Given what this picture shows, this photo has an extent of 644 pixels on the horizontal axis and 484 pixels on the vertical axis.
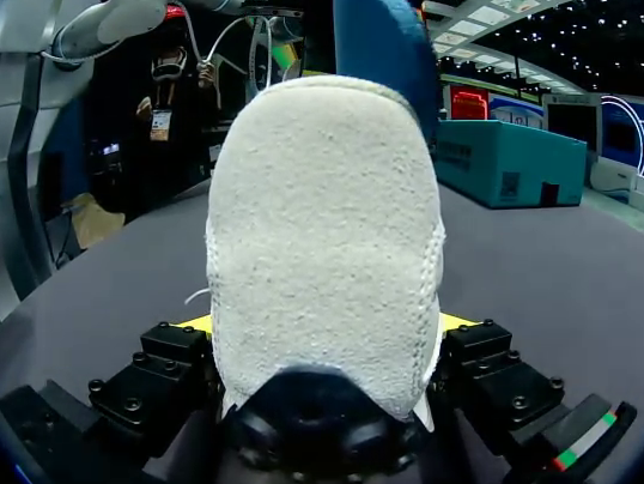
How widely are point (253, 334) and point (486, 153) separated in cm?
42.3

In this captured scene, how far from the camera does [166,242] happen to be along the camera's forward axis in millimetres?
279

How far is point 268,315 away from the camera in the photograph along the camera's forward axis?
0.184 feet

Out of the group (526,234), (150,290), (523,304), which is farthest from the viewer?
(526,234)

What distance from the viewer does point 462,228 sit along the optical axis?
0.924 feet

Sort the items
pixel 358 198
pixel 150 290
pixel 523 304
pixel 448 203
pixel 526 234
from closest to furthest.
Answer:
pixel 358 198 < pixel 523 304 < pixel 150 290 < pixel 526 234 < pixel 448 203

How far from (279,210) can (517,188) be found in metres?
0.431

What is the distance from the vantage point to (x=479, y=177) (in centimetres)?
36.0

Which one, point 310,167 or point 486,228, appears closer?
point 310,167

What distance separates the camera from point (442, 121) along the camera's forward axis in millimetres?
466

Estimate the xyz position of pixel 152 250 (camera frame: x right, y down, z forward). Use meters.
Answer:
(-0.204, 0.015, 0.257)

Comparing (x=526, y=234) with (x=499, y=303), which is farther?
(x=526, y=234)

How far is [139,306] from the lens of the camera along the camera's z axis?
0.163 m

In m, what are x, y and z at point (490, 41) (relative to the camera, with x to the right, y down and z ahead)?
(4.542, -5.248, 4.021)

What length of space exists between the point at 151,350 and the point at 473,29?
7.751 m

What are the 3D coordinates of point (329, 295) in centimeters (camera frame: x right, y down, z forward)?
(0.2, 1.1, 5.4)

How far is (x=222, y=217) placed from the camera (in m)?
0.059

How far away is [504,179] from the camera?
1.031ft

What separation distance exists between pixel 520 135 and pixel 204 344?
17.74 inches

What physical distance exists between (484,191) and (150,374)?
44.9 centimetres

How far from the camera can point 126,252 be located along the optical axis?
25.1 cm

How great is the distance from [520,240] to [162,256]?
413 mm

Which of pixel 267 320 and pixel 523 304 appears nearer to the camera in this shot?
pixel 267 320
